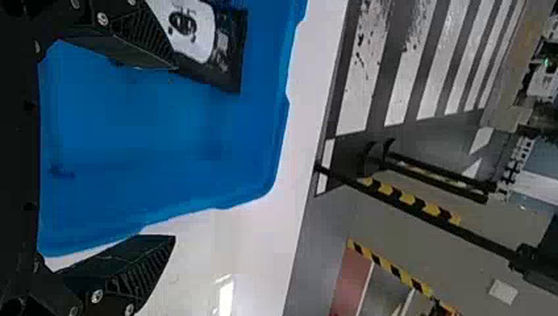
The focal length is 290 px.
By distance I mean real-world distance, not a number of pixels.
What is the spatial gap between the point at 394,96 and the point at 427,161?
69.09 inches

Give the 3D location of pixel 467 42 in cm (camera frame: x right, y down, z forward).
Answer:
(220.9, -133.9, 330.5)

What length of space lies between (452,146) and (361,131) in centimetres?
304.5

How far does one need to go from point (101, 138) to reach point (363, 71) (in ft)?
6.333

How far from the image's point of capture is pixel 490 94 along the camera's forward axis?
204.76 inches

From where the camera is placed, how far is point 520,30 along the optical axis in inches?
200.51

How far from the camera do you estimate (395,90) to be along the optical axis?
2.404m

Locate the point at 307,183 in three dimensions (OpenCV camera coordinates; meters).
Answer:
(0.052, 0.050, 0.534)

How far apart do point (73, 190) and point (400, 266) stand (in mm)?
2605

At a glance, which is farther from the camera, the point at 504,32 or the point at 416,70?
the point at 504,32

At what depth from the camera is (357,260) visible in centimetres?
306.9

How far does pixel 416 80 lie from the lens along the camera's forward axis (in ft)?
8.664

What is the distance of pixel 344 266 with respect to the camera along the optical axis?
2872mm

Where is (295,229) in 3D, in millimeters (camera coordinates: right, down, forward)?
(32, 144, 561)

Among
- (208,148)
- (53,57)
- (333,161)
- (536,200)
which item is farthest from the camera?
(536,200)

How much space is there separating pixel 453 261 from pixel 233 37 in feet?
7.867

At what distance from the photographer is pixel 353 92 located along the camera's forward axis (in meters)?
1.947

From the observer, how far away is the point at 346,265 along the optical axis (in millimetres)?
2918

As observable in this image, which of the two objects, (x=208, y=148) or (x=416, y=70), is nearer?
(x=208, y=148)

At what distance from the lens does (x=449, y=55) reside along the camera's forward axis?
9.926 feet

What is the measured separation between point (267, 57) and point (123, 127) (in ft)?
0.544

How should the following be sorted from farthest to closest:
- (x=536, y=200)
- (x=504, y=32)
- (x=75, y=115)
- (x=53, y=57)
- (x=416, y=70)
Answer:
(x=536, y=200)
(x=504, y=32)
(x=416, y=70)
(x=75, y=115)
(x=53, y=57)

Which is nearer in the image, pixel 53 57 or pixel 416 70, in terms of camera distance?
pixel 53 57
